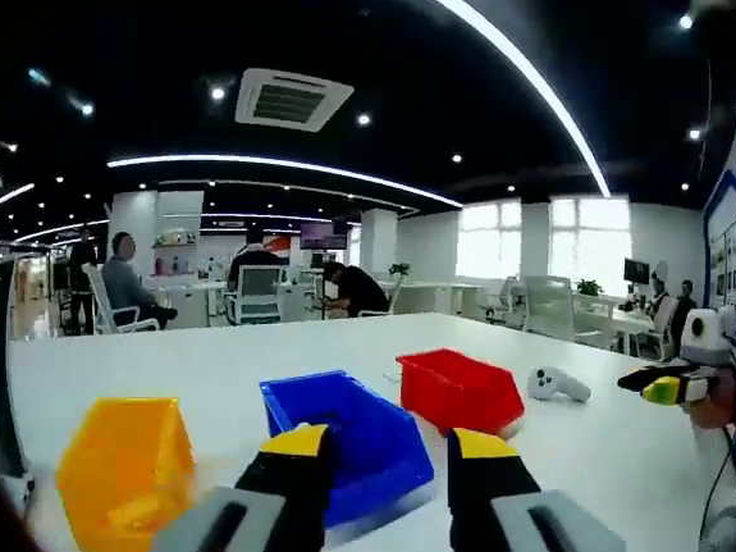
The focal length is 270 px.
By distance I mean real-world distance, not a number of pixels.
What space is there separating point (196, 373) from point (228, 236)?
5.513m

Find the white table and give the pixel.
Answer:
(145, 361)

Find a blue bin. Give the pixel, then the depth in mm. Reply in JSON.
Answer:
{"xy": [343, 438], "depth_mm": 288}

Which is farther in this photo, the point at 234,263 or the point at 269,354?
the point at 234,263

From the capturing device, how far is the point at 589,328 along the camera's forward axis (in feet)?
4.813

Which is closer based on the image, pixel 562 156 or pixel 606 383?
pixel 606 383

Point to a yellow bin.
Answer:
(126, 477)

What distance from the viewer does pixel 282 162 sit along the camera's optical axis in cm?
360.4

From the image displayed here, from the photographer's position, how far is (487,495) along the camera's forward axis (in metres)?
0.052

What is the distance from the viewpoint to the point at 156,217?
2.938 metres

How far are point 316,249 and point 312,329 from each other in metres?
2.577

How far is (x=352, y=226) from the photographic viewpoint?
233.46 inches

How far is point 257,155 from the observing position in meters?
3.445

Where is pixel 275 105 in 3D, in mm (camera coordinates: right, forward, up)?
(-848, 2014, 1579)

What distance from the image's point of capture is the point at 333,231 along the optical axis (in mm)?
3300

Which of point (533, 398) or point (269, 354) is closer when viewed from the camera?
point (533, 398)

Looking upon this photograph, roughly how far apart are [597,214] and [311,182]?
16.485 ft

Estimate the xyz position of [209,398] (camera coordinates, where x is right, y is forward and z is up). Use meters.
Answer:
(-0.266, 0.356, -0.192)

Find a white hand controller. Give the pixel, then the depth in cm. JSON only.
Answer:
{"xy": [557, 384], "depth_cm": 37.2}

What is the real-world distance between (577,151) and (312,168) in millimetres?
3824

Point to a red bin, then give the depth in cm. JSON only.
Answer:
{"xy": [458, 389], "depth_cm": 28.3}

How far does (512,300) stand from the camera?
12.371ft
